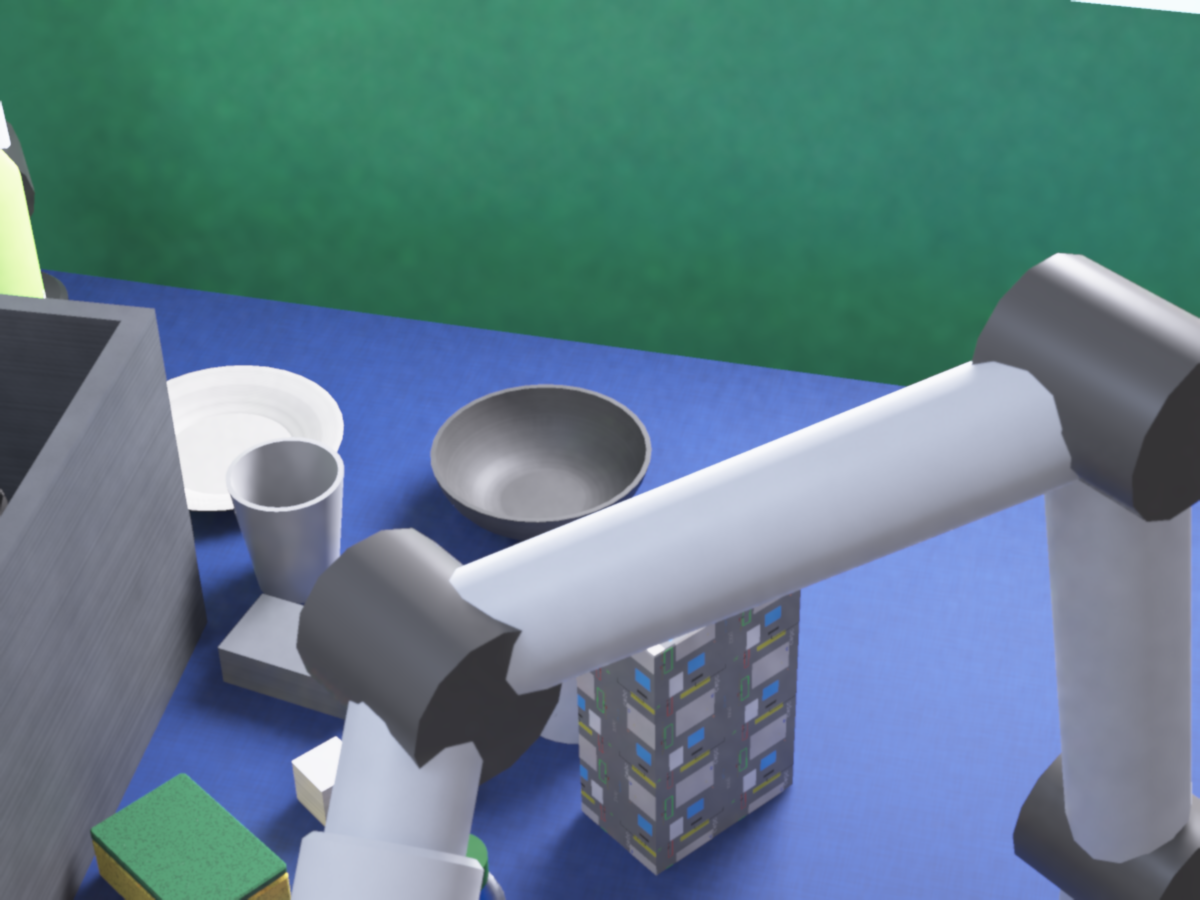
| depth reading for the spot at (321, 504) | 1.32 m. |
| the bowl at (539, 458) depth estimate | 1.46 m. |
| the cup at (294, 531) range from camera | 1.32 m. |
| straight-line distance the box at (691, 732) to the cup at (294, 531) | 0.29 m. |
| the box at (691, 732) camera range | 1.15 m. |
